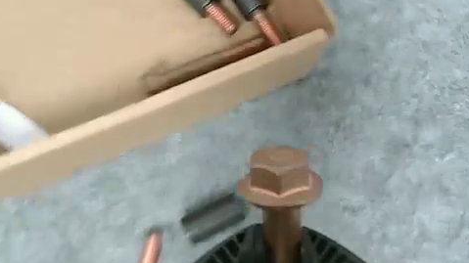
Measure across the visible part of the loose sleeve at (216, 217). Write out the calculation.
Physical span ≈ 1.9 cm
Edge pixels: (206, 198), (223, 230)
Apparent span = √((223 − 206)² + (230 − 198)²) = 36 px
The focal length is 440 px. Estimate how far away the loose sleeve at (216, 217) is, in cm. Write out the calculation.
Distance = focal length × physical span / apparent span = 440 × 1.9 / 36 = 23.2 cm
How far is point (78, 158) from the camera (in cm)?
20.0
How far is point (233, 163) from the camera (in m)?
0.227
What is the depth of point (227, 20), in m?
0.218
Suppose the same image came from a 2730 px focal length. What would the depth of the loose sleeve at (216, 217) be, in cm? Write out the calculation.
Distance = focal length × physical span / apparent span = 2730 × 1.9 / 36 = 144.1 cm
